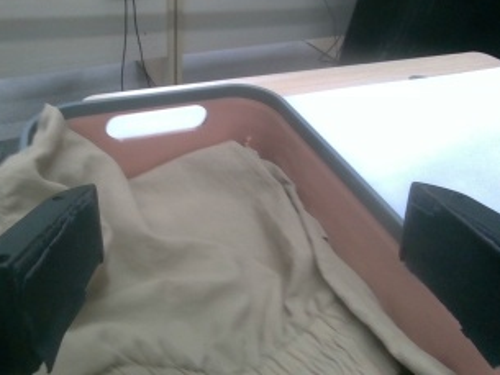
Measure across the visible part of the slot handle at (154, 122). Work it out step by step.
Real span ≈ 8.5 cm
Endpoints: (107, 129), (205, 116)
Span in the image = √((205 - 107)² + (129 - 116)²) = 99 px
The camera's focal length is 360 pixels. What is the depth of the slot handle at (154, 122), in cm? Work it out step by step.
Distance from the camera = focal length × real span / span in the image = 360 × 8.5 / 99 = 30.9 cm
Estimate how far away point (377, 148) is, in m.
0.401
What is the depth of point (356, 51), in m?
1.596
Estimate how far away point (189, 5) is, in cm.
144.1
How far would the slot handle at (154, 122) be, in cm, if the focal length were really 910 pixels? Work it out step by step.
Distance from the camera = focal length × real span / span in the image = 910 × 8.5 / 99 = 78.1 cm
